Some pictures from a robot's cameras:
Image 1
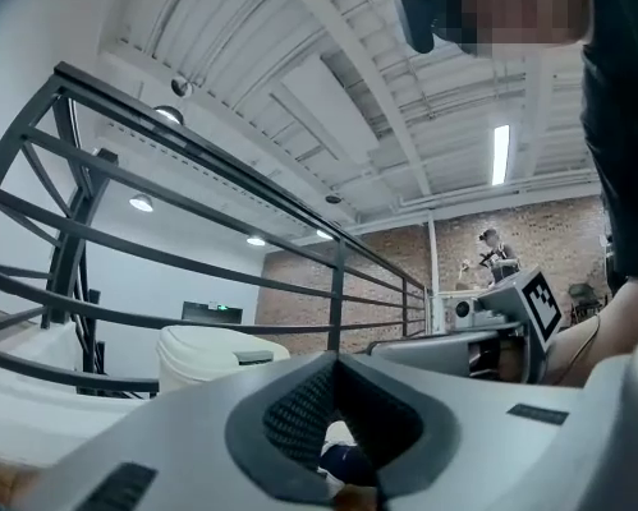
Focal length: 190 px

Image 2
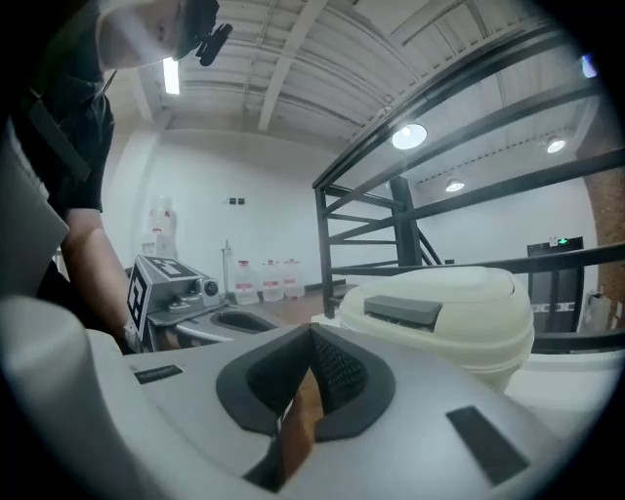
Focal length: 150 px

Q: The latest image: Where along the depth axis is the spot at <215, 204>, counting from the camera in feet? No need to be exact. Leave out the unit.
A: 7
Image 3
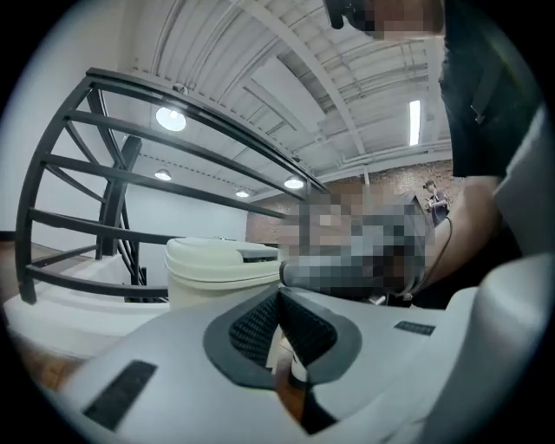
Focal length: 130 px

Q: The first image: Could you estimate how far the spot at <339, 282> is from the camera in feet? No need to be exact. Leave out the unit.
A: 4
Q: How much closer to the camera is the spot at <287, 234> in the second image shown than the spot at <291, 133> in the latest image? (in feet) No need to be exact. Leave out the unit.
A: 2
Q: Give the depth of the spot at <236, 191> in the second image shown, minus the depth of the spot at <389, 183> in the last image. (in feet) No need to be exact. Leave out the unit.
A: -3
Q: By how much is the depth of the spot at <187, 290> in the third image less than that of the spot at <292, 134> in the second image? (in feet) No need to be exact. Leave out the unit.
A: 8
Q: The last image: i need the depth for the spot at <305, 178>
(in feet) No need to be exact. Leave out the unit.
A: 4
